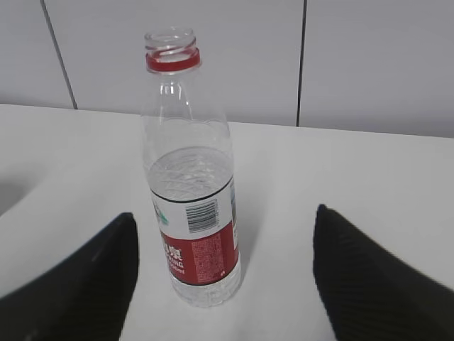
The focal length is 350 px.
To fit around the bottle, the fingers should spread 0.061 m.
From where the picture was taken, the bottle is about 0.223 m away.
